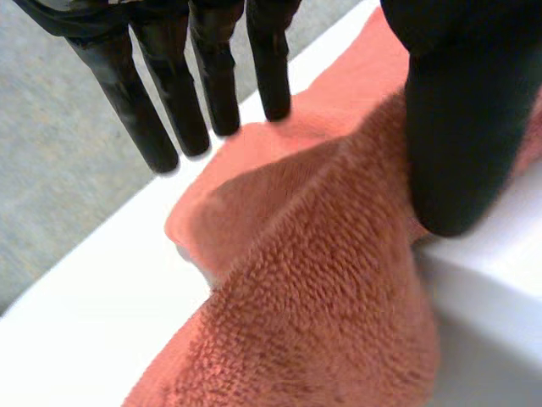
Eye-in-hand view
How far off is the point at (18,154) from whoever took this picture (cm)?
The range from the camera to the point at (18,154) is 54.5 cm.
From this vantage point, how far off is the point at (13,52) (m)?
In this image, the depth of the point at (13,52) is roughly 0.515 m.
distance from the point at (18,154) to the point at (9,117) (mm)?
The 3D distance between the point at (18,154) and the point at (9,117) comes to 60 mm.
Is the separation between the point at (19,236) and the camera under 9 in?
no
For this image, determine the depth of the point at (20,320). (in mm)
Seen from the camera, the point at (20,320) lies at a depth of 451 mm.
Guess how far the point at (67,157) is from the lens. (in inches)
From the viewpoint of this photo, the point at (67,157) is 22.7 in away.
